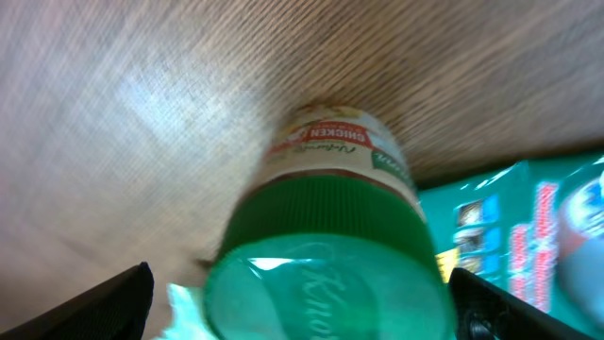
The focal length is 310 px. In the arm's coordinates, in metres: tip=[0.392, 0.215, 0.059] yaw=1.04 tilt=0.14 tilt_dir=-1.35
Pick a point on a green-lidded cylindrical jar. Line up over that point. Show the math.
Green-lidded cylindrical jar: at (324, 274)
Spot straight below the gripper: (314, 168)
Error right in the picture ≈ 0.008 m
Error up in the picture ≈ 0.024 m (measured in the arm's xy plane; from this camera angle, the point appears below the landing spot)
Picture right, in the arm's axes = (cos(yaw), sin(yaw)) = (cos(1.04), sin(1.04)) = (0.506, 0.862)
Picture up, in the arm's axes = (-sin(yaw), cos(yaw)) = (-0.862, 0.506)
Move = error right * picture right + error up * picture up = 0.008 * (0.506, 0.862) + 0.024 * (-0.862, 0.506) = (-0.017, 0.019) m
Target = tip + move = (0.392, 0.215) + (-0.017, 0.019) = (0.375, 0.234) m
Distance to move = sqrt((-0.017)^2 + 0.019^2) = 0.025 m
Lined up to begin with (within 0.02 m)? 0.025 >= 0.02, so no
